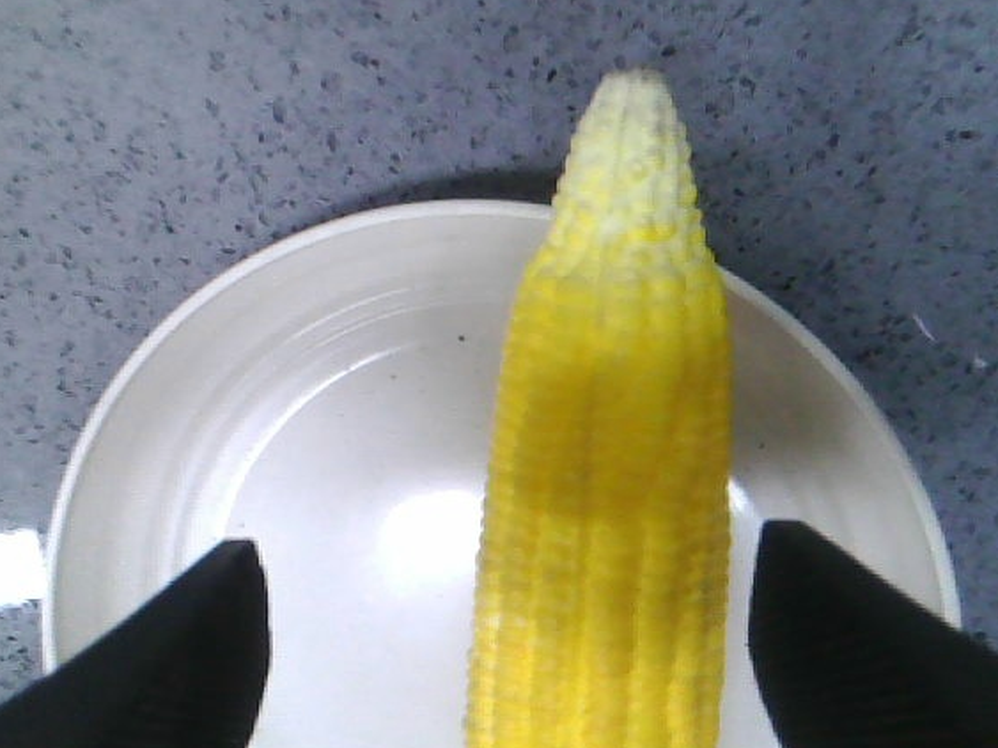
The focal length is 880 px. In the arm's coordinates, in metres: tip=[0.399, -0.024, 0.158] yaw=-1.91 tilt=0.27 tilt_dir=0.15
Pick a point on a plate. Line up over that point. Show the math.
Plate: at (305, 412)
Spot straight below the gripper: (529, 522)
Offset right in the image ≈ -0.056 m
Offset up in the image ≈ 0.008 m
Image right, in the arm's axes = (cos(yaw), sin(yaw)) = (cos(-1.91), sin(-1.91)) = (-0.333, -0.943)
Image up, in the arm's axes = (-sin(yaw), cos(yaw)) = (0.943, -0.333)
Move = offset right · image right + offset up · image up = -0.056 · (-0.333, -0.943) + 0.008 · (0.943, -0.333) = (0.026, 0.050) m
Target = tip + move = (0.399, -0.024) + (0.026, 0.050) = (0.425, 0.026) m
Distance to move = √(0.026² + 0.050²) = 0.056 m
Lined up before moving (within 0.02 m)? 0.056 ≥ 0.02, so no
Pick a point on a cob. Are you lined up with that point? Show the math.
Cob: at (596, 660)
Spot straight below the gripper: (529, 522)
Offset right in the image ≈ 0.012 m
Offset up in the image ≈ -0.021 m
Image right, in the arm's axes = (cos(yaw), sin(yaw)) = (cos(-1.91), sin(-1.91)) = (-0.333, -0.943)
Image up, in the arm's axes = (-sin(yaw), cos(yaw)) = (0.943, -0.333)
Move = offset right · image right + offset up · image up = 0.012 · (-0.333, -0.943) + (-0.021) · (0.943, -0.333) = (-0.024, -0.004) m
Target = tip + move = (0.399, -0.024) + (-0.024, -0.004) = (0.375, -0.028) m
Distance to move = √((-0.024)² + (-0.004)²) = 0.024 m
Lined up (within 0.02 m)? 0.024 ≥ 0.02, so no
